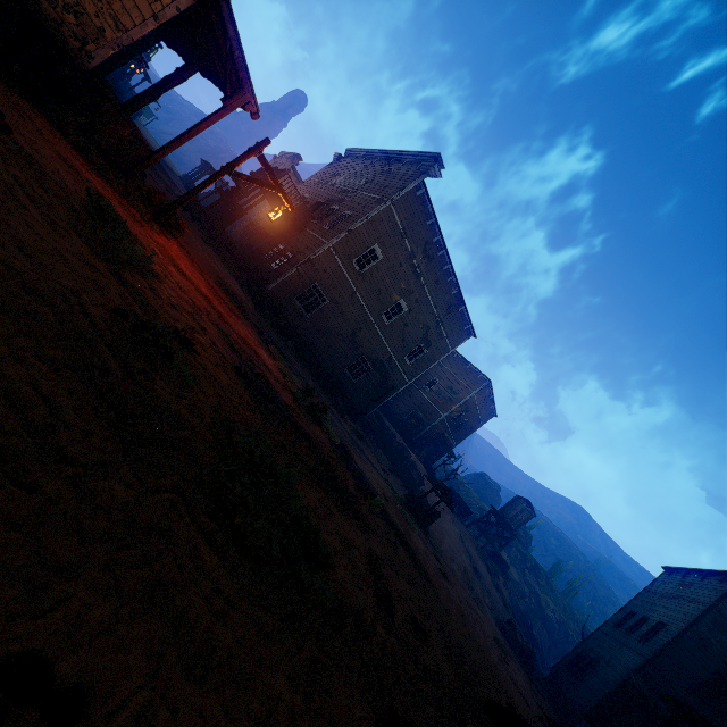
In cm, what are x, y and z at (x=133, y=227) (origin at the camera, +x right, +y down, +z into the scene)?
(-423, -250, 669)

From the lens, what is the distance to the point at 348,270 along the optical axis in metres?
20.3

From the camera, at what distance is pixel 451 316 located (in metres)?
25.2

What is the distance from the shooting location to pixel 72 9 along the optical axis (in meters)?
6.46

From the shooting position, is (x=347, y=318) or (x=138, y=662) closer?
(x=138, y=662)

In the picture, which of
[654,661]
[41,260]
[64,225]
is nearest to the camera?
[41,260]

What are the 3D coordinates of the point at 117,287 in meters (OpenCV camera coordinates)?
(-2.77, -0.85, 4.10)

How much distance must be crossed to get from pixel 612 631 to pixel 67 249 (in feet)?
103

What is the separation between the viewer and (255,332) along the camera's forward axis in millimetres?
12086

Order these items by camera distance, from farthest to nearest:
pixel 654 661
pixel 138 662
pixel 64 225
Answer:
pixel 654 661 > pixel 64 225 > pixel 138 662

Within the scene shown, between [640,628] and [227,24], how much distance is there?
30925 mm

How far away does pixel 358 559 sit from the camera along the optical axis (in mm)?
5203

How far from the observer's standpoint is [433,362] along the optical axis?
26.7 meters

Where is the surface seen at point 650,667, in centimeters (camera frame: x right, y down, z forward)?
(1335, 1415, 1692)

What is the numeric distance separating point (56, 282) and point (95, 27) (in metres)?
7.14

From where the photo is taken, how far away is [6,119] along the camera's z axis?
4500 mm

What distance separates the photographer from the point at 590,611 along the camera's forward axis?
6378cm

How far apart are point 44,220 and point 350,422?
1982cm

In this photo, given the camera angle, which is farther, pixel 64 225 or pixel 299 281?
pixel 299 281

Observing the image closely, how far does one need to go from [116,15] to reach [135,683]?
10.1m

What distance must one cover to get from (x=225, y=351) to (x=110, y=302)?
2.94 m

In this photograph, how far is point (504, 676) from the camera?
10.1 m

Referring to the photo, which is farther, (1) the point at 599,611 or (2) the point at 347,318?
(1) the point at 599,611
